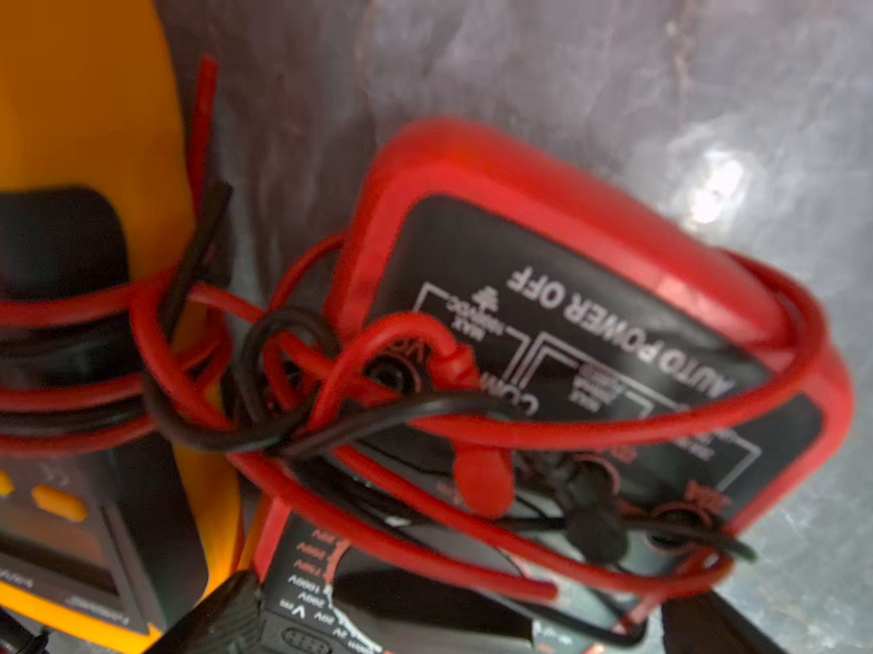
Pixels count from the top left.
Could you check if the red multimeter at column 614, row 322 is to the left or right of the yellow multimeter at column 30, row 177 in this image?
a. left b. right
b. right
To place the red multimeter at column 614, row 322 at the yellow multimeter at column 30, row 177, would a person move it down or up in the picture?
a. down b. up
b. up
